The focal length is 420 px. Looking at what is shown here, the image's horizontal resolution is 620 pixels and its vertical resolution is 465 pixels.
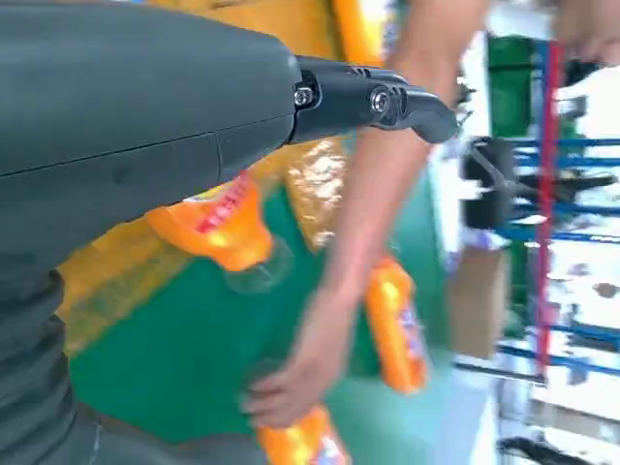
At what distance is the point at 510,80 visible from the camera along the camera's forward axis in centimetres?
181.3

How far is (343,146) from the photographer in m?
0.520

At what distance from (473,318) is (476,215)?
0.774 feet

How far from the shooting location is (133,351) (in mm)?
320

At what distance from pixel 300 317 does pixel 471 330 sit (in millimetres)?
573

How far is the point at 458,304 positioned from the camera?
2.914 feet

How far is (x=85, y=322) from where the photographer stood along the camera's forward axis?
28.9 cm

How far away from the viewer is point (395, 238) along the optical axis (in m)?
0.673

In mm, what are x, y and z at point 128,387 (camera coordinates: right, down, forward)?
(-134, 115, 318)

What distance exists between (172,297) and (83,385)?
0.277ft

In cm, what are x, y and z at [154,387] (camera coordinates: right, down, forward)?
(-12.1, 12.3, 33.7)

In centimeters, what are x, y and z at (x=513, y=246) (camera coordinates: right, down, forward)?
(109.4, 7.5, 213.3)

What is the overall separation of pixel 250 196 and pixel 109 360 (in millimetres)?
153

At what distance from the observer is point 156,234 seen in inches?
12.91

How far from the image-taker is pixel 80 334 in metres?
0.287

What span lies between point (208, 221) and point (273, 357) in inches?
8.75

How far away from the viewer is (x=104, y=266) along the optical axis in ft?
0.975
